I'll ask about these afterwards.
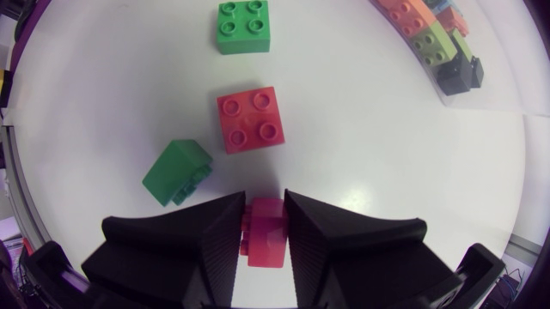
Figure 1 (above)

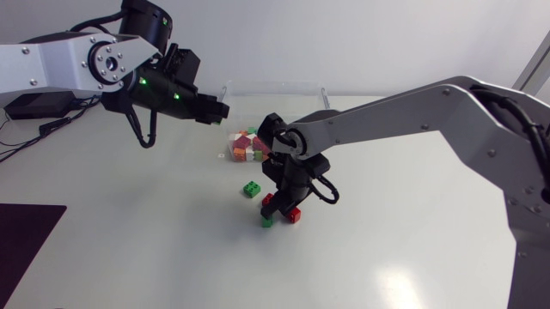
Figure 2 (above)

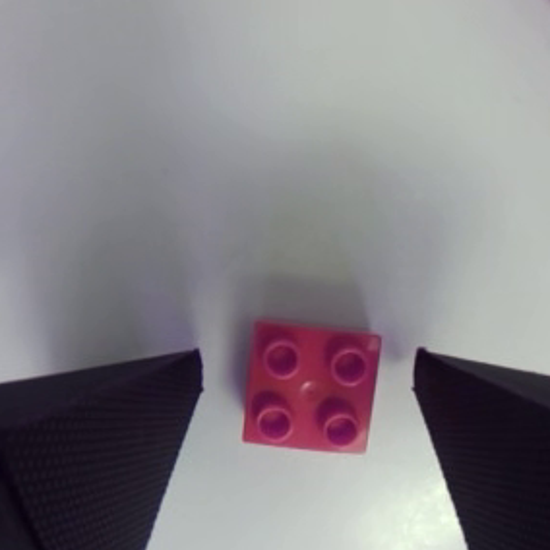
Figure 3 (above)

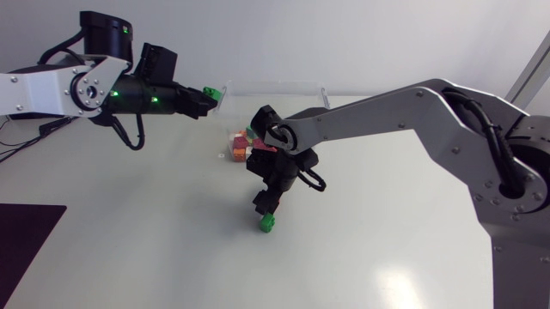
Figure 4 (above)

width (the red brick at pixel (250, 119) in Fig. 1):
3.1 cm.
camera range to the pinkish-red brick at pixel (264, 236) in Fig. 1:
8.8 cm.
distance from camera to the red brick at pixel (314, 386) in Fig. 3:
10.4 cm.
